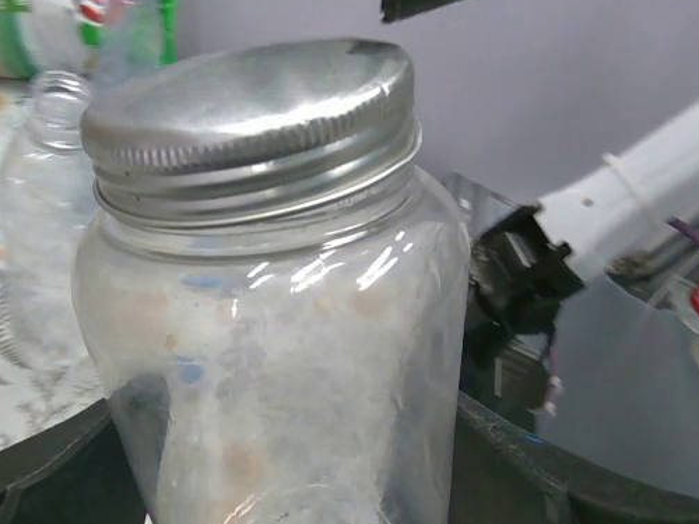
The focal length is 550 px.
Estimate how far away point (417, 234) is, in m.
0.078
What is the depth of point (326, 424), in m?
0.081
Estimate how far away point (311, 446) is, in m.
0.083
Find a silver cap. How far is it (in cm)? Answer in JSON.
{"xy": [281, 129], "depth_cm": 6.3}
